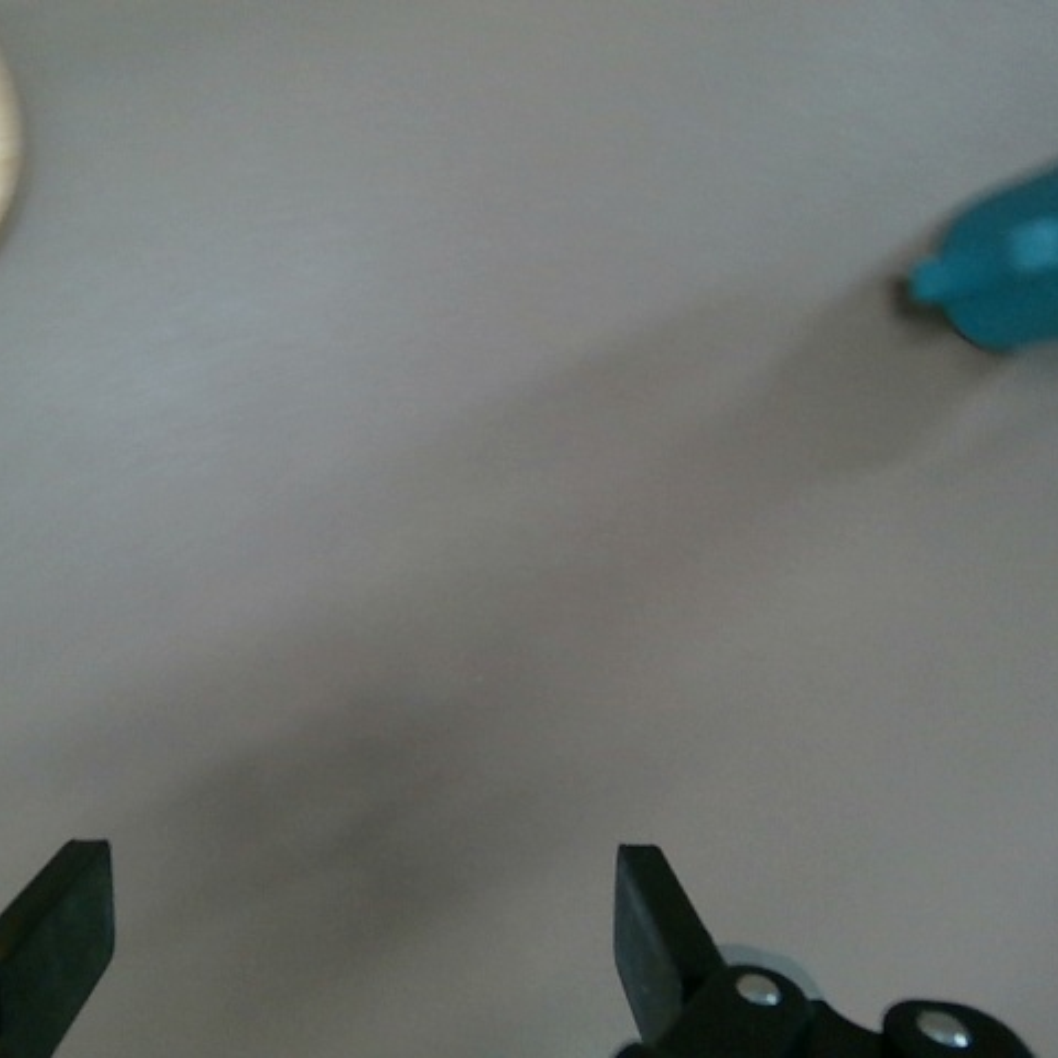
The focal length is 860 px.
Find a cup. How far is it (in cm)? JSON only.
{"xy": [1032, 276], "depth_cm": 33.9}
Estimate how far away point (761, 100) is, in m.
0.380
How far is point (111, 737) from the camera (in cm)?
34.0
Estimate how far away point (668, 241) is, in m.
0.375
